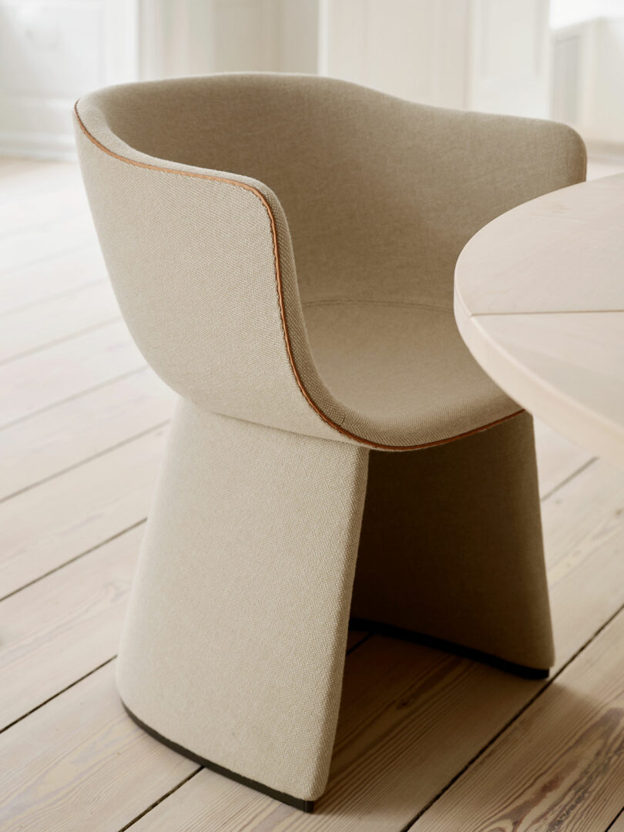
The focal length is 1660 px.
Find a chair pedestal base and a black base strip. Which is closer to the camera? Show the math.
Chair pedestal base: at (297, 581), depth ~ 168.3 cm
Black base strip: at (448, 648), depth ~ 199.2 cm
Compare the depths: 168.3 < 199.2
Answer: chair pedestal base
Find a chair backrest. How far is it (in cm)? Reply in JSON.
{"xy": [283, 210], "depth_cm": 185.9}
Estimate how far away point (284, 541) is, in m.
1.690
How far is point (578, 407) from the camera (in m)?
1.183
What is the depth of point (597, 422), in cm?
116.9
